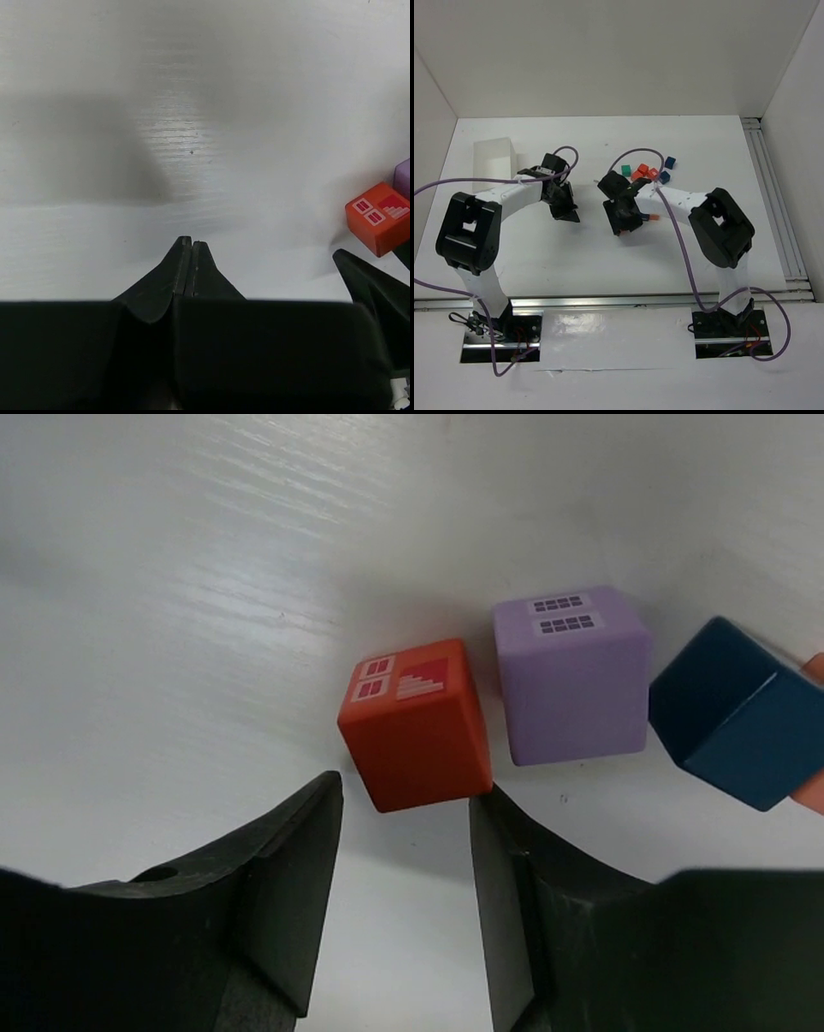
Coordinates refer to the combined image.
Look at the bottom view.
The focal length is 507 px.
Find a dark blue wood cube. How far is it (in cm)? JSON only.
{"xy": [734, 717], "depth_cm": 10.8}
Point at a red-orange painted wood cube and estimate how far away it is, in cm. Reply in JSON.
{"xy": [412, 729], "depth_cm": 11.0}
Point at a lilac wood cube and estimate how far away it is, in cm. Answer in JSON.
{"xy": [569, 678], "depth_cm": 10.5}
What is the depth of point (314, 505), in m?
0.116
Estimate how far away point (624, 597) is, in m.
0.124
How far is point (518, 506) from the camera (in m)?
0.114
